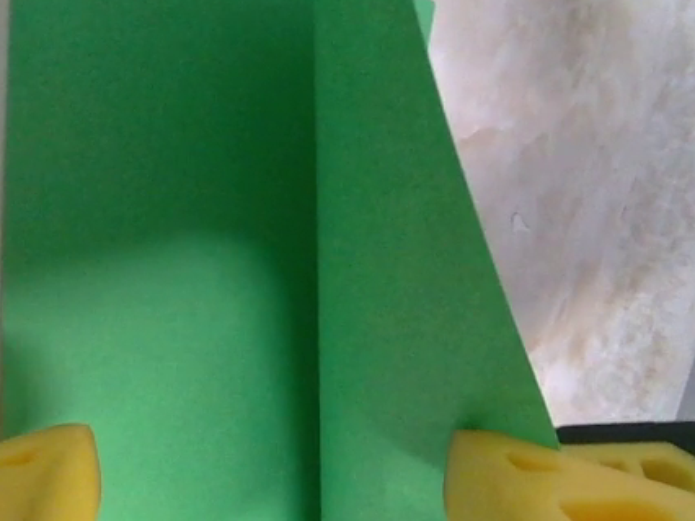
L/R offset from the jaws to the green sheet at (177,191): Left by 1.6 centimetres.
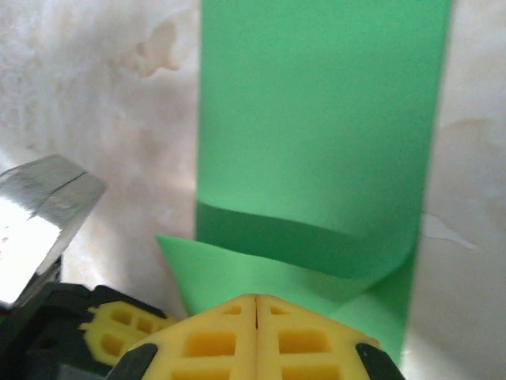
L/R offset from the jaws to the green paper at (319,89): Right by 2.3 centimetres.
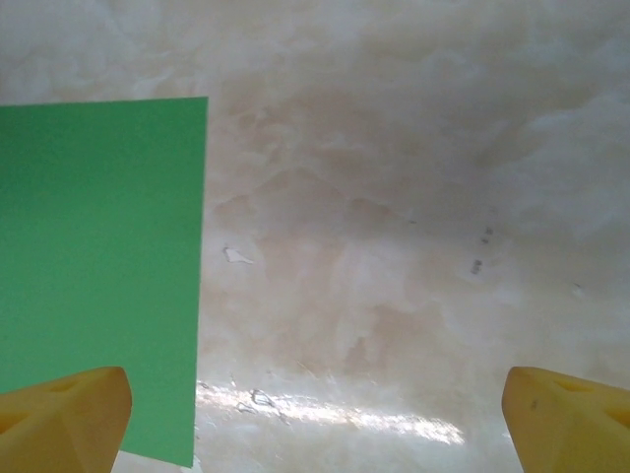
L/R offset from the jaws to the green sheet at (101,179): Left by 12.0 centimetres.
